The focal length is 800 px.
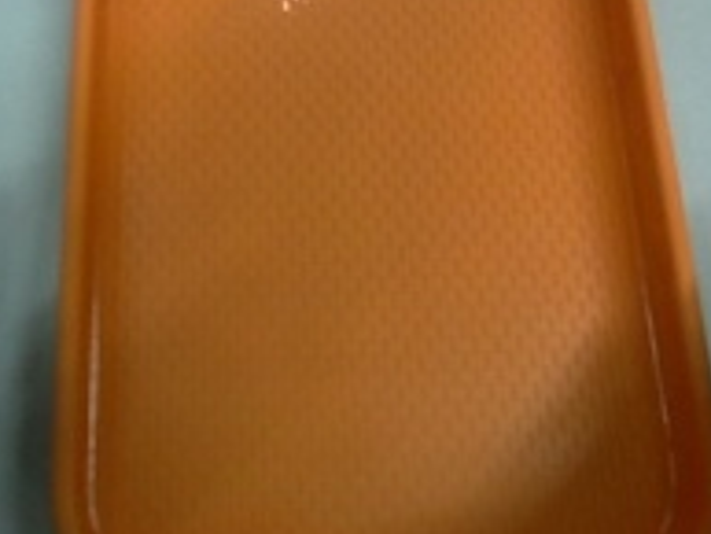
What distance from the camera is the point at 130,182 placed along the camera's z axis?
10.4cm

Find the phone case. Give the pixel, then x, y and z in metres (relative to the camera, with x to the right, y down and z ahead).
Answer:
(388,233), at (0.004, -0.004, 0.106)

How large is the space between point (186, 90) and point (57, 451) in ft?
0.164

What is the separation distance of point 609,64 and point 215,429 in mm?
74

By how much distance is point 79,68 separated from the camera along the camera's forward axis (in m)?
0.103

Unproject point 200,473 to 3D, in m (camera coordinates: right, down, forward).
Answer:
(-0.019, 0.025, 0.096)

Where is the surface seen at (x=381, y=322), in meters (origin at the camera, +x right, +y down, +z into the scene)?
(0.003, 0.007, 0.103)

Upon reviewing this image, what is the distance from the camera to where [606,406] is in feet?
0.339

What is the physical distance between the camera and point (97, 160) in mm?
104

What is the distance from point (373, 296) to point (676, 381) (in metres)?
0.038

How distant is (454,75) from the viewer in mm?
112

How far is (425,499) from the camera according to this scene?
9.8 centimetres

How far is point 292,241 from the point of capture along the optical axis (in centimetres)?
10.4

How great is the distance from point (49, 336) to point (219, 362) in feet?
0.073

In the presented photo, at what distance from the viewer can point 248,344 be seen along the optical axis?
0.101 meters
